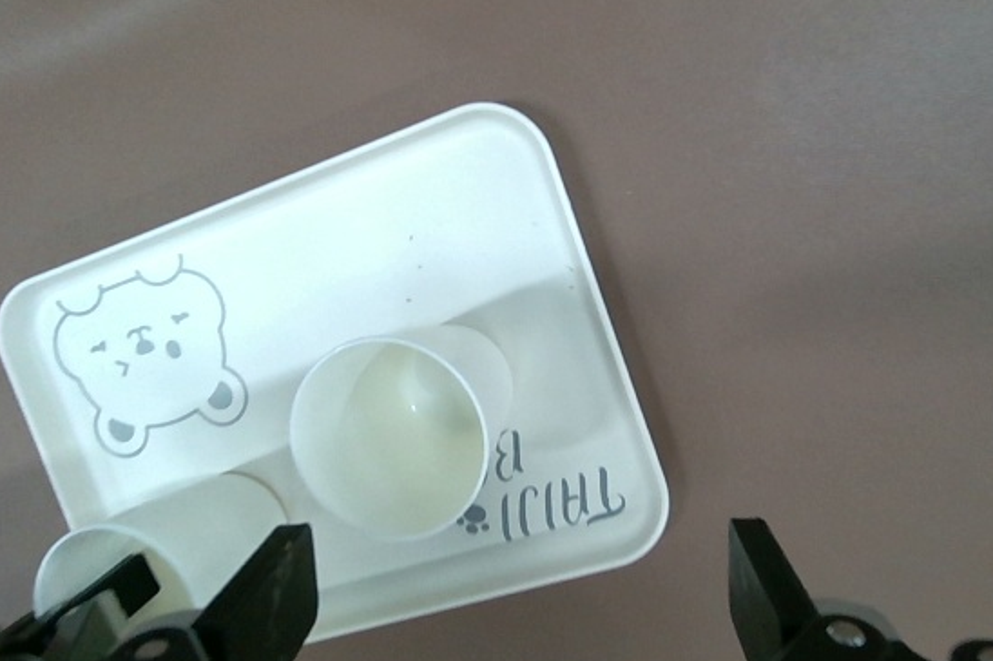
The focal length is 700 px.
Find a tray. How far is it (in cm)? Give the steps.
Location: (158, 355)
Opposite edges: (251, 193), (417, 614)
Apparent size = √((417 − 251)² + (614 − 193)²) = 453 px
Physical size ≈ 22.4 cm
Distance = focal length × physical size ÷ apparent size = 700 × 22.4 ÷ 453 = 34.6 cm
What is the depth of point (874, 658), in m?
0.098
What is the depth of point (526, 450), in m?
0.334
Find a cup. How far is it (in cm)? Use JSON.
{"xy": [395, 415], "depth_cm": 34.3}
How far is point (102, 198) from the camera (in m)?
0.357
